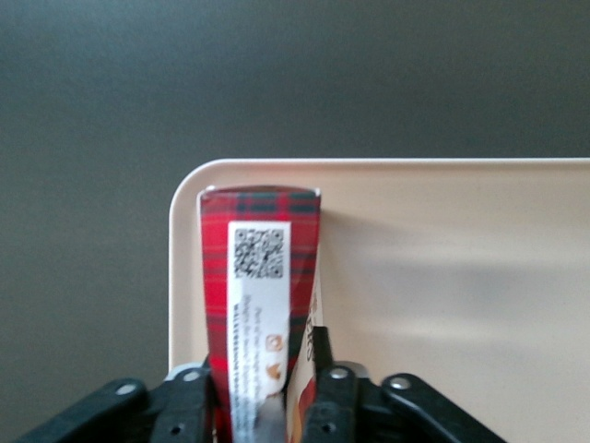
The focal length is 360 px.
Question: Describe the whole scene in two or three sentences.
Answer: A pale, cream-coloured tray with rounded corners sits on a plain dark grey surface. At its left side, two black gripper fingers hold a red tartan carton with a white label and a QR code. The rest of the visible tray looks empty.

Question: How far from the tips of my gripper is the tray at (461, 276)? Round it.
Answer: Around 12 cm.

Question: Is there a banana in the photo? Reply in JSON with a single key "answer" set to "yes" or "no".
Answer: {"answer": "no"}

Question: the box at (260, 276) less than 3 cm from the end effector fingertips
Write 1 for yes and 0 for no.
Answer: 0

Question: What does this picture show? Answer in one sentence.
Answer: A black gripper is holding a red tartan package with a QR code over a cream-coloured tray on a dark surface.

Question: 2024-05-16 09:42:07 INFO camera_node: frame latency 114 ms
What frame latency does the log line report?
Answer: The log line reports a frame latency of 114 ms.

